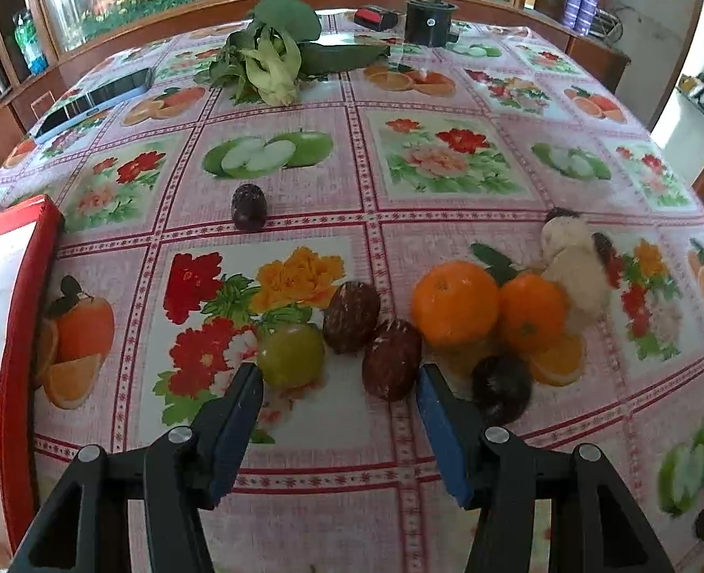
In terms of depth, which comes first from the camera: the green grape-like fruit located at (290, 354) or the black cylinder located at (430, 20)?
green grape-like fruit
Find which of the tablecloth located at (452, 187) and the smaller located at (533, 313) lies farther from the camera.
tablecloth
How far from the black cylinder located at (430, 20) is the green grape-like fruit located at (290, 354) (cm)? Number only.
41.8
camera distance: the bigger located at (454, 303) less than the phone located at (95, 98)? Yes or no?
Yes
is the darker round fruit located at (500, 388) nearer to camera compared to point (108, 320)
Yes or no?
Yes
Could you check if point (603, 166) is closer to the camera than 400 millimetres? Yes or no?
Yes
